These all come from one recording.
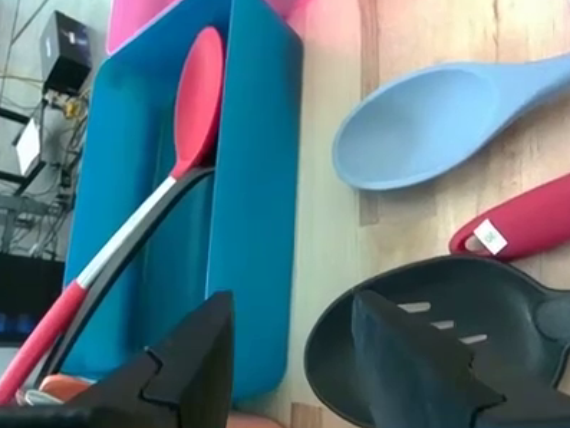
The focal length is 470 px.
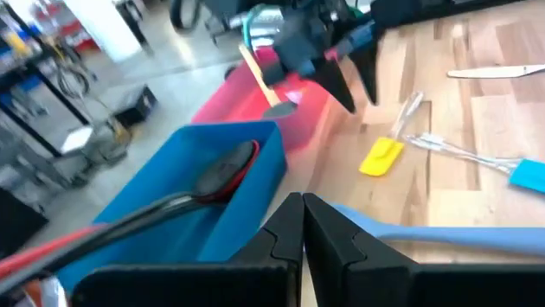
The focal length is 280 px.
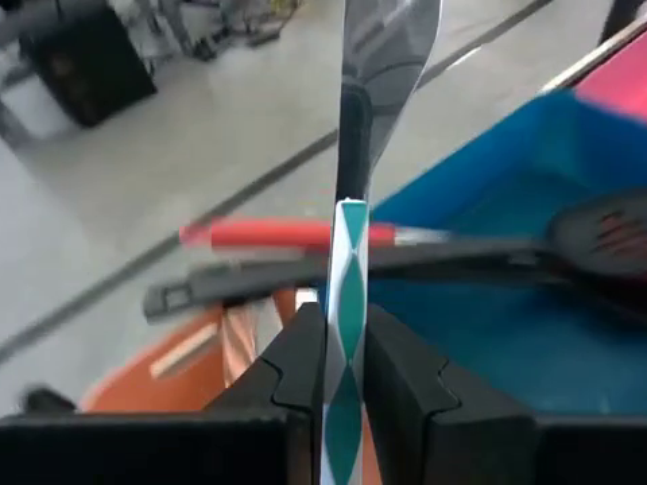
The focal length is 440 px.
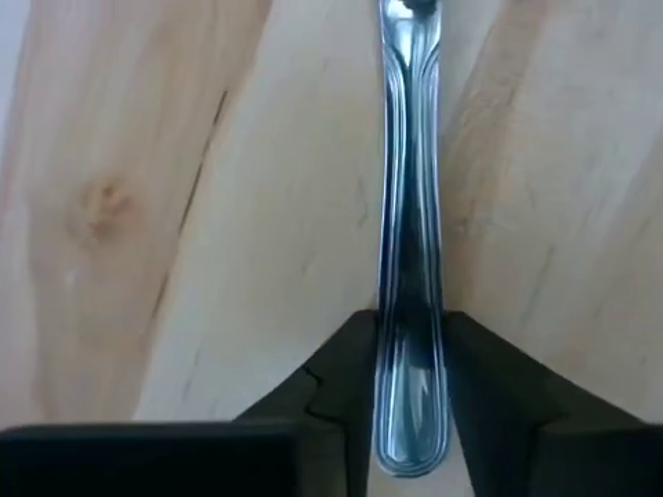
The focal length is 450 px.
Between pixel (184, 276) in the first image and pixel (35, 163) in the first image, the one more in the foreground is pixel (184, 276) in the first image.
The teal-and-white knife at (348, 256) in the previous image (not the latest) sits 4.1 inches from the camera.
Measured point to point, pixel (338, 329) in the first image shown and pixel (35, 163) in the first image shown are 126.6 inches apart.
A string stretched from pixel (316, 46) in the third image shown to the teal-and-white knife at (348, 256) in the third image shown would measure 99.0 inches.
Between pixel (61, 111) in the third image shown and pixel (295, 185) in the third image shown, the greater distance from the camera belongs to pixel (61, 111) in the third image shown.
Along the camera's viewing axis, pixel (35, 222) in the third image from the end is 84.1 inches out.
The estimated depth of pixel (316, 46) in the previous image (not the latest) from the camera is 93.6 inches.
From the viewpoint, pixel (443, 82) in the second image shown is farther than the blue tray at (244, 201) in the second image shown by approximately 3.7 inches.
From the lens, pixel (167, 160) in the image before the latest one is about 79.4 inches away.
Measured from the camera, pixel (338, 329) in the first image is 8.8 inches away.
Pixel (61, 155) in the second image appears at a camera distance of 111.3 inches.
